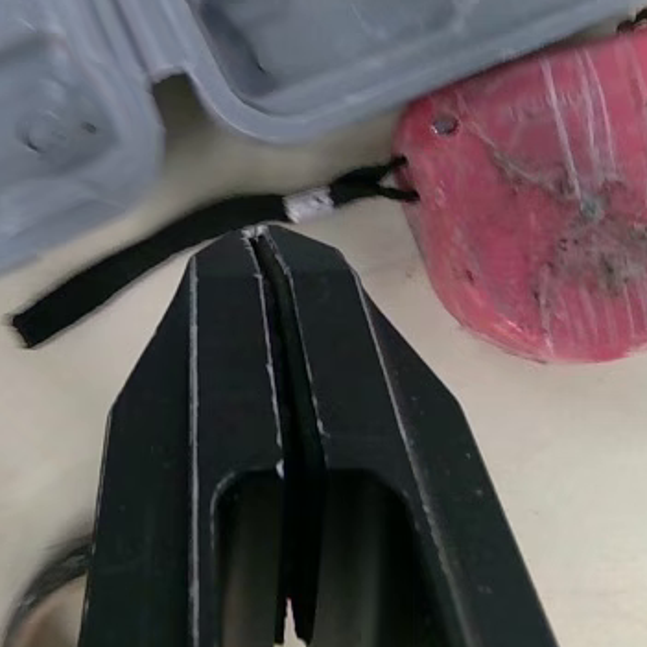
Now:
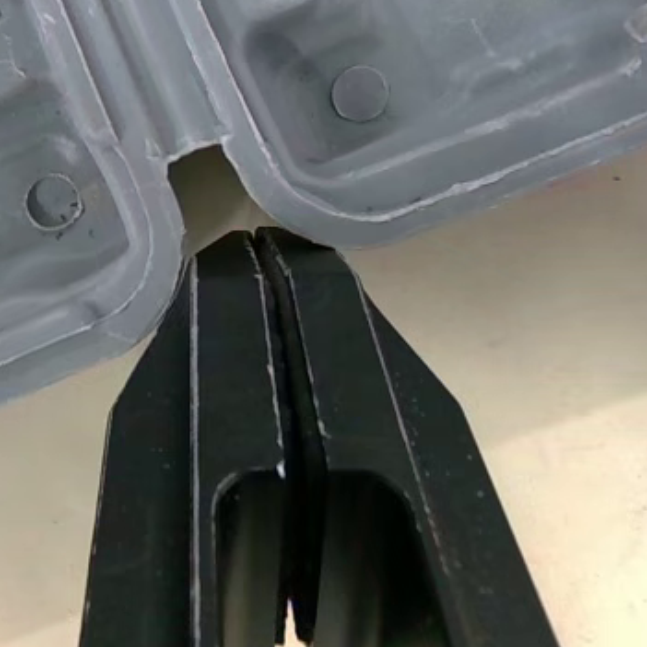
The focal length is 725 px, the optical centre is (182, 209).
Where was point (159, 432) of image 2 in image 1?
on the gripper
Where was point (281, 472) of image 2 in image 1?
on the gripper
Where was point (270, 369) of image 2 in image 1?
on the gripper
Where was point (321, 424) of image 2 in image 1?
on the gripper
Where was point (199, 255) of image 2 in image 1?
on the gripper
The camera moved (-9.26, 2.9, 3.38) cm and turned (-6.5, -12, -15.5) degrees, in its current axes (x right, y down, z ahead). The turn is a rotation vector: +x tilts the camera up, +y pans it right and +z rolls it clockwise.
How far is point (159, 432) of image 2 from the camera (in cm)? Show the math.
In image 1: it moves with the camera, so can't triangulate
Estimated depth ~ 6.2 cm
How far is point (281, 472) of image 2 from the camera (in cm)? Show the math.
In image 1: it moves with the camera, so can't triangulate
Estimated depth ~ 5.8 cm
